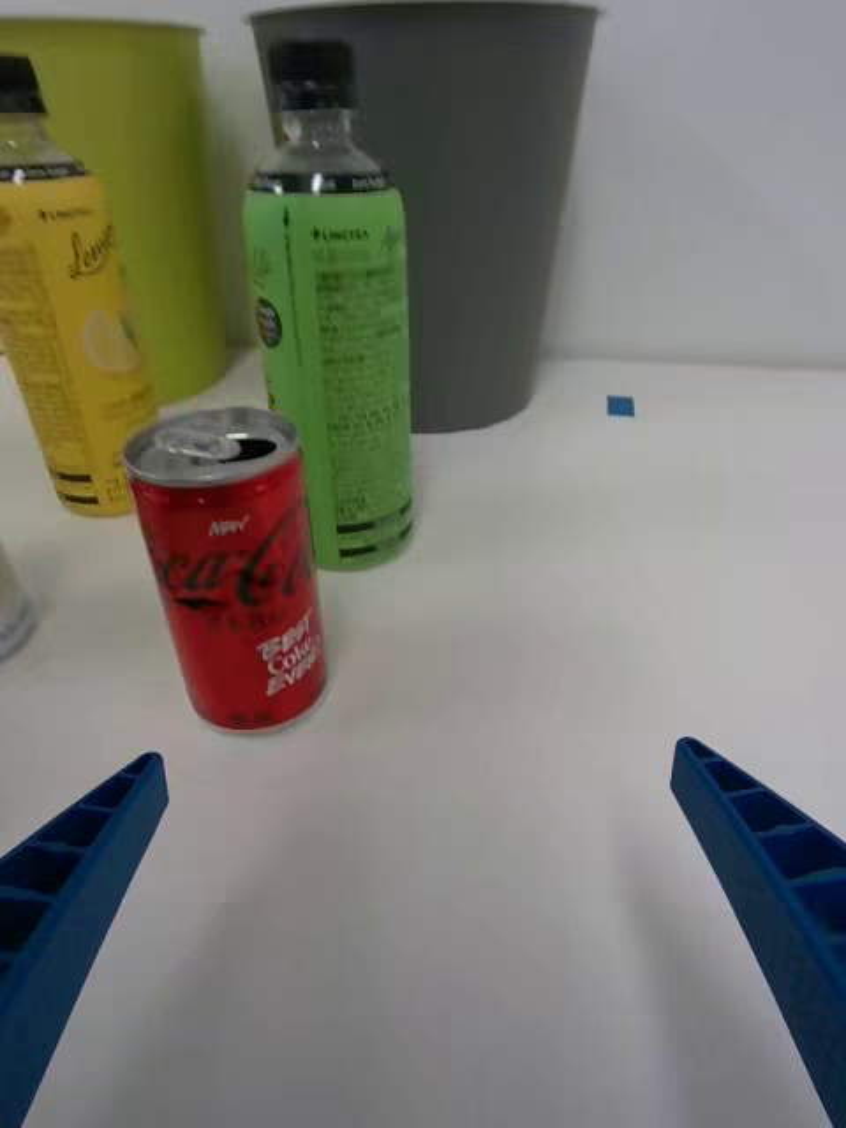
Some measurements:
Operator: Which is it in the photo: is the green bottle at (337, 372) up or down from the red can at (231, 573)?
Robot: Up
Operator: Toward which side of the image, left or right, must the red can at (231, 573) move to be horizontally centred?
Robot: Right
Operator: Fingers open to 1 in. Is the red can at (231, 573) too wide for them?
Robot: Yes
